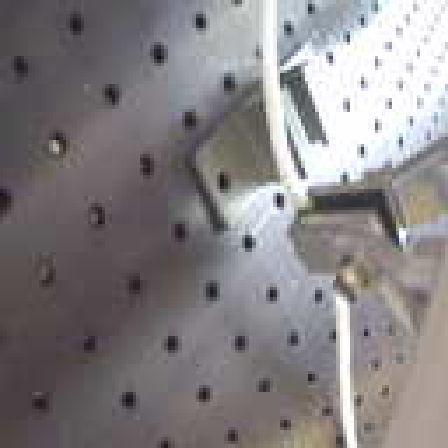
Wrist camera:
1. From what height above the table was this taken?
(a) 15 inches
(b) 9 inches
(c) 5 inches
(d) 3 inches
(c)
